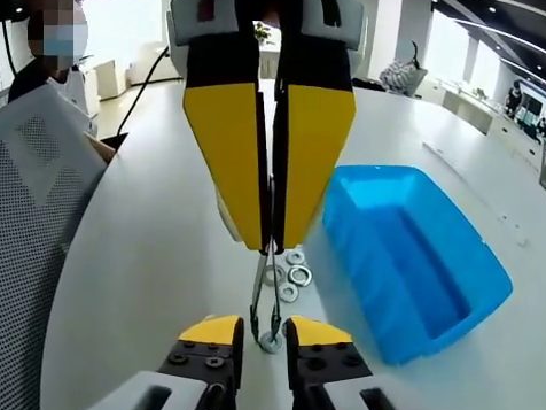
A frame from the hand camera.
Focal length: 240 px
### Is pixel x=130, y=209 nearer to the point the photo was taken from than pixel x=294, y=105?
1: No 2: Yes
1

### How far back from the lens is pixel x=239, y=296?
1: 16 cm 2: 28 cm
1

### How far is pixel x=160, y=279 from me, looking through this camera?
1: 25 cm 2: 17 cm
2

